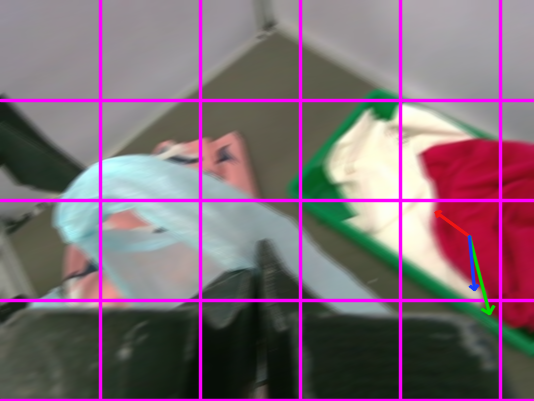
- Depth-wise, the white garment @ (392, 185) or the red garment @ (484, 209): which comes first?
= red garment
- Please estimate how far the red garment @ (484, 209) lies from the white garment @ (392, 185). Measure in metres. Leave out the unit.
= 0.121
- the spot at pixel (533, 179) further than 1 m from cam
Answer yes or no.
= No.
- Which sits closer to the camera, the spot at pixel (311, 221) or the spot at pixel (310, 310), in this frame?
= spot at pixel (310, 310)
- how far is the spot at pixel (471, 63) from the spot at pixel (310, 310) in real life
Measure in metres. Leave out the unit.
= 0.559
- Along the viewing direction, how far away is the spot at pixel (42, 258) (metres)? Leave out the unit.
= 0.569
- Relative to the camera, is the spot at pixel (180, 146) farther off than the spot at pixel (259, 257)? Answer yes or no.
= Yes.
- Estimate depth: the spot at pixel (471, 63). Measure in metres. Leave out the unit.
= 0.485
